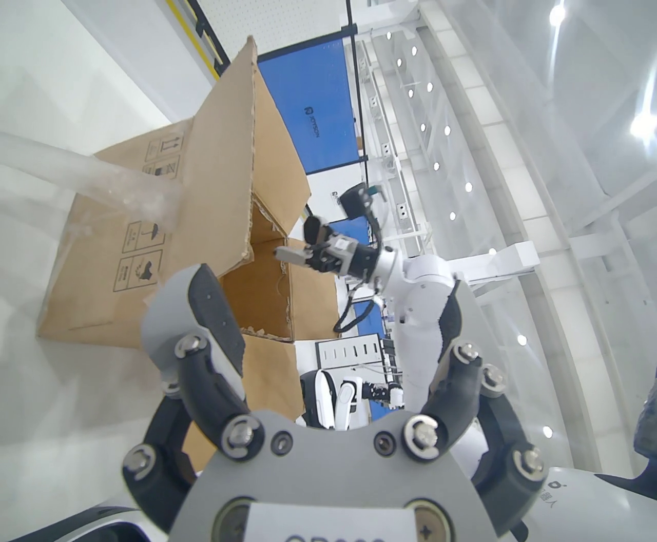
[INFO] distance camera to the spot at (220, 230): 16 cm
[INFO] Euclidean distance the spot at (220, 230) to the spot at (484, 95): 645 cm
[INFO] Distance (the spot at (365, 476), the spot at (535, 194)): 566 cm
[INFO] line length the spot at (328, 396) to the spot at (156, 23): 296 cm
